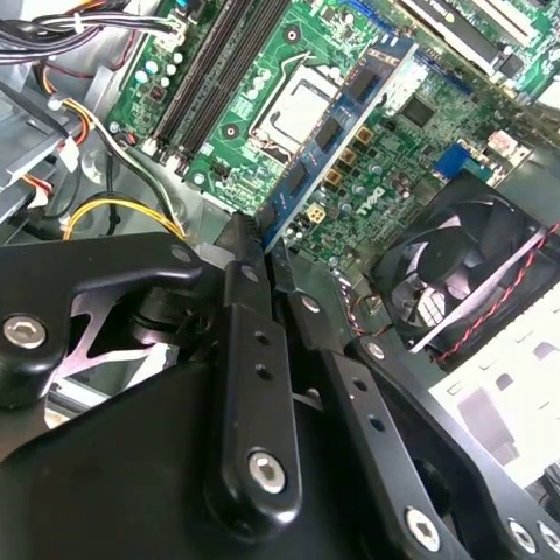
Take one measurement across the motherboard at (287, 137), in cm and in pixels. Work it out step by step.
True size: about 27.3 cm
Opposite edges: (135, 137), (559, 137)
Size in the image = 559 - 135 = 424 px
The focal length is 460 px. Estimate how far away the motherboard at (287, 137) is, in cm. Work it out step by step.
Depth = focal length * true size / size in the image = 460 * 27.3 / 424 = 29.6 cm
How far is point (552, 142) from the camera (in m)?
0.278
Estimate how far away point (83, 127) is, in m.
0.317
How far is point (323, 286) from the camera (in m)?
0.380
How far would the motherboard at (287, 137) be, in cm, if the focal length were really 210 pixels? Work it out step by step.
Depth = focal length * true size / size in the image = 210 * 27.3 / 424 = 13.5 cm
